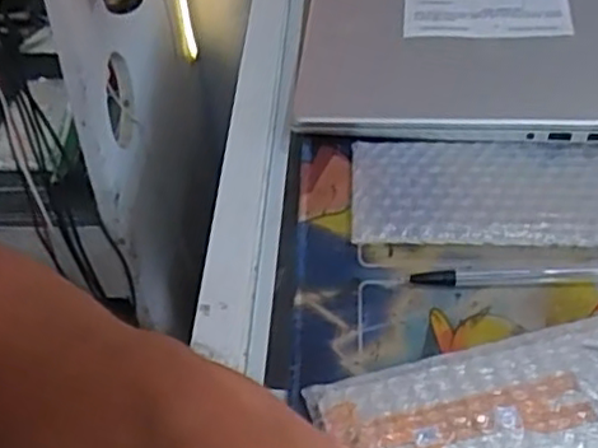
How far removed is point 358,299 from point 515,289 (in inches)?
3.08

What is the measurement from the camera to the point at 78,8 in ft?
2.386

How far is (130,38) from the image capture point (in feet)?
2.862

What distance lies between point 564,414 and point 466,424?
4.2cm

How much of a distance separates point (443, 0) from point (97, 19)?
370 millimetres

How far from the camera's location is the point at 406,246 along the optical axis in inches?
15.48

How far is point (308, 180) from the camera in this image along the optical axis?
1.467 feet

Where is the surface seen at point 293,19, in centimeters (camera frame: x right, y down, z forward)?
(-0.4, -14.0, 57.0)

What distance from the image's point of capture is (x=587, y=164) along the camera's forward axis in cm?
42.9

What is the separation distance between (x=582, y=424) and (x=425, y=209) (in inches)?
5.48

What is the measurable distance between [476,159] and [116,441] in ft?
0.922

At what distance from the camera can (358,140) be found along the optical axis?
45.5 cm

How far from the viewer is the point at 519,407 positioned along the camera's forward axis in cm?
32.3

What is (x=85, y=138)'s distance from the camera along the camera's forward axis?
791 mm

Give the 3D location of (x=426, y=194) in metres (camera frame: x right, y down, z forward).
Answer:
(0.068, -0.014, 0.412)

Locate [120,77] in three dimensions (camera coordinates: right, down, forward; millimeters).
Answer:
(-201, -159, 894)

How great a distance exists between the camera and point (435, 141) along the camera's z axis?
44.6 cm

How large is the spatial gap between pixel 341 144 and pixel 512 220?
11.5 cm
